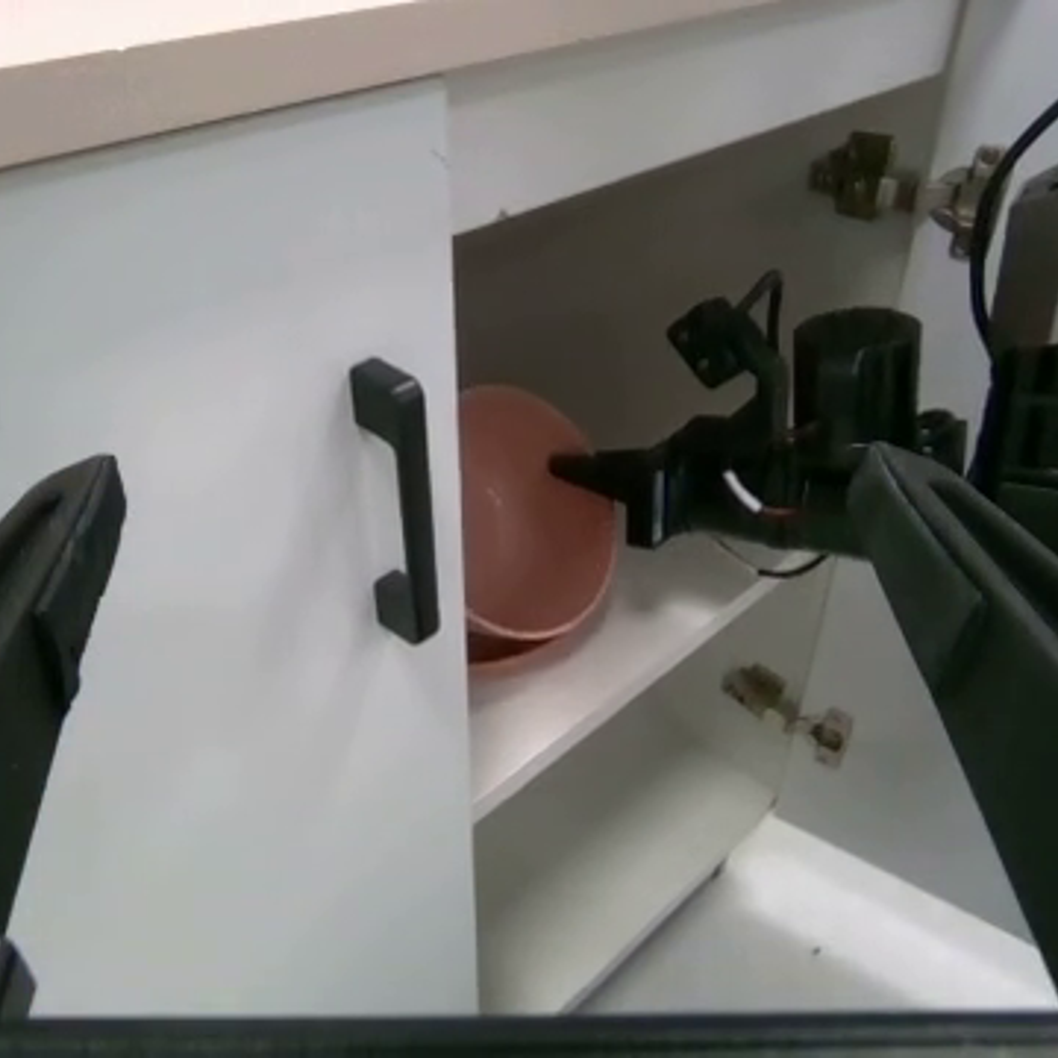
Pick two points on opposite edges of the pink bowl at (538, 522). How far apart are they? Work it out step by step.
Physical span ≈ 14.8 cm
Edges: (534, 399), (543, 640)
Span in pixels = sqrt((543 - 534)^2 + (640 - 399)^2) = 241 px
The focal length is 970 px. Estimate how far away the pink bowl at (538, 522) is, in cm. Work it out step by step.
Distance from the camera = focal length * physical span / span in pixels = 970 * 14.8 / 241 = 59.6 cm
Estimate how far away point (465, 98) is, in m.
0.288
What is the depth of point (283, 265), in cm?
26.1
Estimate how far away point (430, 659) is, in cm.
38.2
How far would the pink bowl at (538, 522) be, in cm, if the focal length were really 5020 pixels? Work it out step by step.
Distance from the camera = focal length * physical span / span in pixels = 5020 * 14.8 / 241 = 308.3 cm
